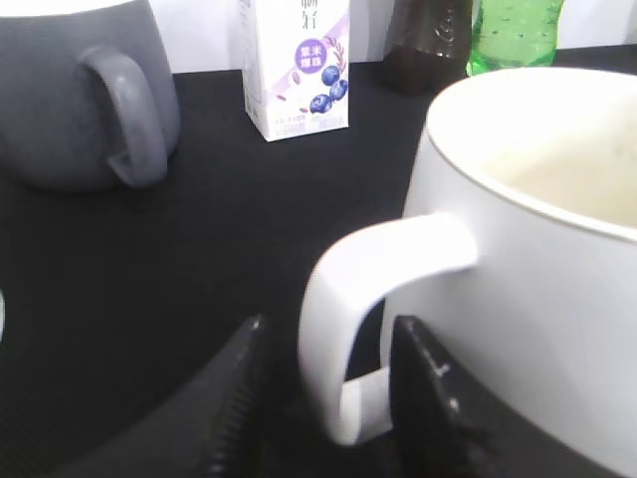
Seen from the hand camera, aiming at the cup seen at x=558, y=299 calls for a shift up.
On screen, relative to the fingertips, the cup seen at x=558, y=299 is higher.
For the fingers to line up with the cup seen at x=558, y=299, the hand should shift 36 millimeters to the right.
